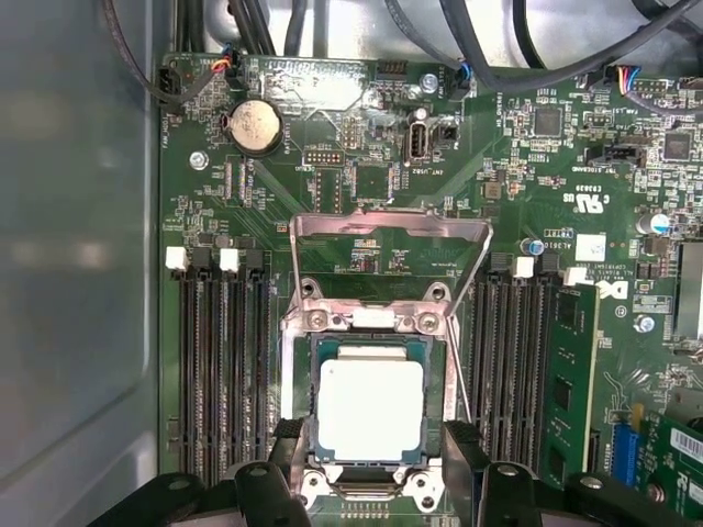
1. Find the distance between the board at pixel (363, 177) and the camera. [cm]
18.5
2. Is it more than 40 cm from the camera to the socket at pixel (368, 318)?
no
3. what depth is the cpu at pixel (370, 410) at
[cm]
18.3
